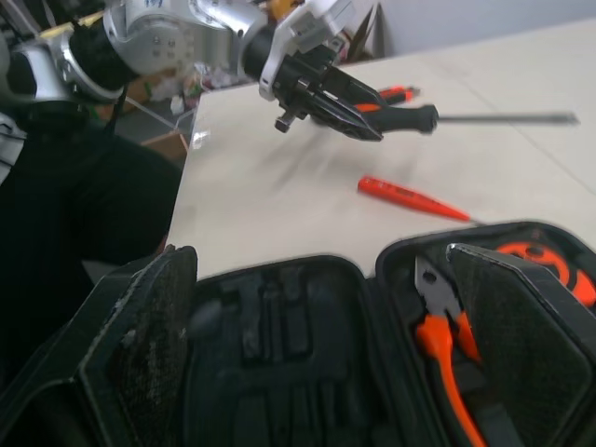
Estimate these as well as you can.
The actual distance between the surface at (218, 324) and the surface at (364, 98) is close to 23 cm.
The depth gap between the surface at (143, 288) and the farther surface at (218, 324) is 19 cm.
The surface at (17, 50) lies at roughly 32 cm from the camera.
